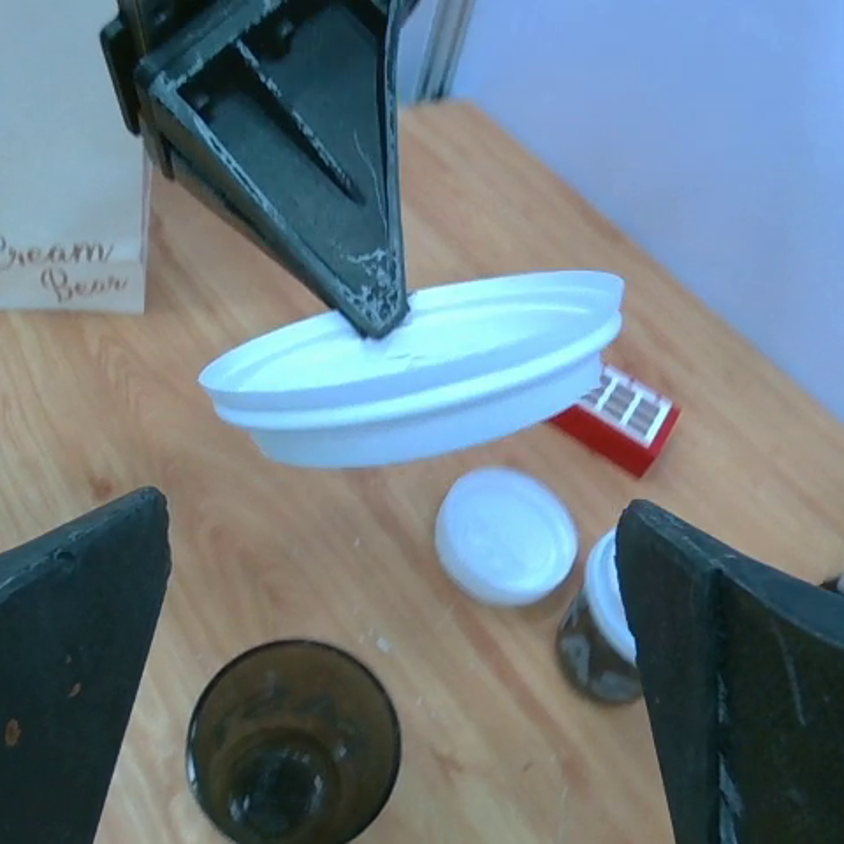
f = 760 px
Would lining up on the paper bag at 43,148 mean heading right?
Answer: No.
Robot hand: nearer to the white lid at 503,526 or to the cup at 296,739?
Answer: The cup.
fingertips to the paper bag at 43,148, forward component along the gripper's pointing direction only?
Answer: 33.4 centimetres.
